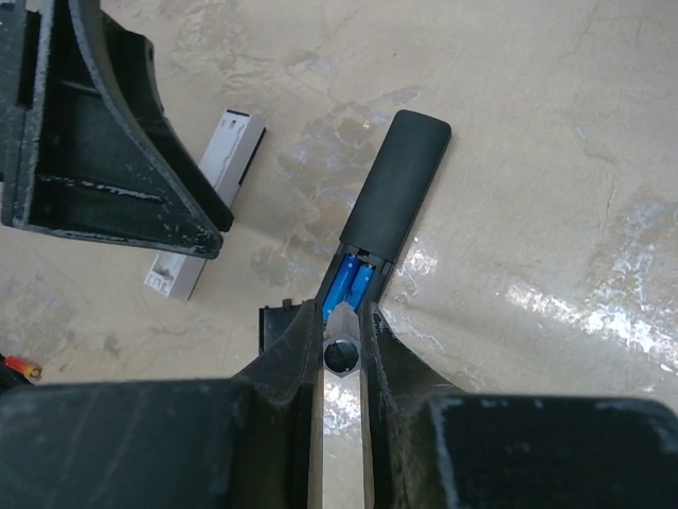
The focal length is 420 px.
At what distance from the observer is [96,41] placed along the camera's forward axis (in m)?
0.16

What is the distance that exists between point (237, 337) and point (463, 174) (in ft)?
0.62

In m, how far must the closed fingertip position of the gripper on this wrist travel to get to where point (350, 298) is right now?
0.10

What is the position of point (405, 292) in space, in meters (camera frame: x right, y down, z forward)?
(0.035, 0.019, 0.254)

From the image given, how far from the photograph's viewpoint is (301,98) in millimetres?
326

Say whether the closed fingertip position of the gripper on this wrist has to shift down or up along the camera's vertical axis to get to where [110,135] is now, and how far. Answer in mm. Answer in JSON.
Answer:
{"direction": "up", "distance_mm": 72}

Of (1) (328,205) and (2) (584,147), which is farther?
(1) (328,205)

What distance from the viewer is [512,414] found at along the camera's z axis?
0.107 feet

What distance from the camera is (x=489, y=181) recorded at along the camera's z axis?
250 millimetres

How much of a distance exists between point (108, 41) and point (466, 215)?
0.699 feet

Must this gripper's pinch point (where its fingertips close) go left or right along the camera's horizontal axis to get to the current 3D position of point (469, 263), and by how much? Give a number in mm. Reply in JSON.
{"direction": "right", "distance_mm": 73}

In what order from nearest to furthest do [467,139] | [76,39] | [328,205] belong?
1. [76,39]
2. [467,139]
3. [328,205]

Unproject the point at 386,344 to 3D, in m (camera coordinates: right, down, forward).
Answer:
(0.009, 0.020, 0.101)

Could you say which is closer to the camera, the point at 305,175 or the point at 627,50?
the point at 627,50

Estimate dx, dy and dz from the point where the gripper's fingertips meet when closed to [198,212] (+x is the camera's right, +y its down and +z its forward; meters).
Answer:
(-0.069, -0.041, 0.047)

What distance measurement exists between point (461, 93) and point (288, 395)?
10.06 inches

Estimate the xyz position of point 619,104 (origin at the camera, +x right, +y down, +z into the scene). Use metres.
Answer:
(0.152, -0.088, 0.230)

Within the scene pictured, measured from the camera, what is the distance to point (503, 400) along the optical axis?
0.110 feet

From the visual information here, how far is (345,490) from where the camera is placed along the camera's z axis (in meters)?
0.24

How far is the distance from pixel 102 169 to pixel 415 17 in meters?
0.24

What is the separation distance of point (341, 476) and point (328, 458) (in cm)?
1.2

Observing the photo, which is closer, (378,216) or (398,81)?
(378,216)

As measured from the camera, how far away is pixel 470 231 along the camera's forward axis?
0.25 m

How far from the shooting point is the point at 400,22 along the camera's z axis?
0.30 metres

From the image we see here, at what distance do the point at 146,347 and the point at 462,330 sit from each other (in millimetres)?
244

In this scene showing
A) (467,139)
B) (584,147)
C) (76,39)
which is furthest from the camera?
(467,139)

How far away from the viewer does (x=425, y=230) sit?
25.9 centimetres
